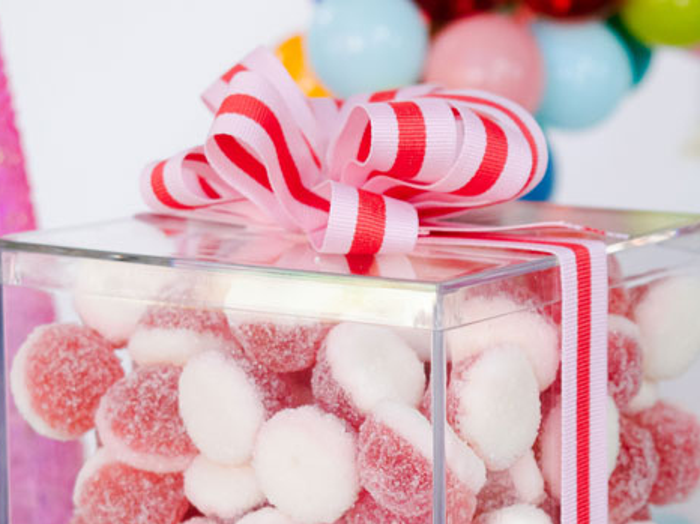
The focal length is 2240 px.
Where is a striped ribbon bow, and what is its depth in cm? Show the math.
Position in the image: (347, 159)
Edges: (146, 168), (546, 156)
Span in pixels = √((546 − 146)² + (168 − 156)²) = 400 px
Actual span ≈ 9.9 cm
Distance from the camera = focal length × actual span / span in pixels = 2240 × 9.9 / 400 = 55.4 cm
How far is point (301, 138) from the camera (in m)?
0.556
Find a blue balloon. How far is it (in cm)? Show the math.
Position in the image: (580, 72)
Edges: (580, 21), (582, 126)
Span in pixels = √((582 − 580)² + (126 − 21)²) = 105 px
Actual span ≈ 3.7 cm
Distance from the camera = focal length × actual span / span in pixels = 2240 × 3.7 / 105 = 78.9 cm
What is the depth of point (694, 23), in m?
0.772
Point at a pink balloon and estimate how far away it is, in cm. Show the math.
Position in the image: (488, 57)
Edges: (431, 42), (543, 72)
Span in pixels = √((543 − 431)² + (72 − 42)²) = 116 px
Actual span ≈ 3.9 cm
Distance from the camera = focal length × actual span / span in pixels = 2240 × 3.9 / 116 = 75.3 cm
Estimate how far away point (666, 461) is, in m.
0.573
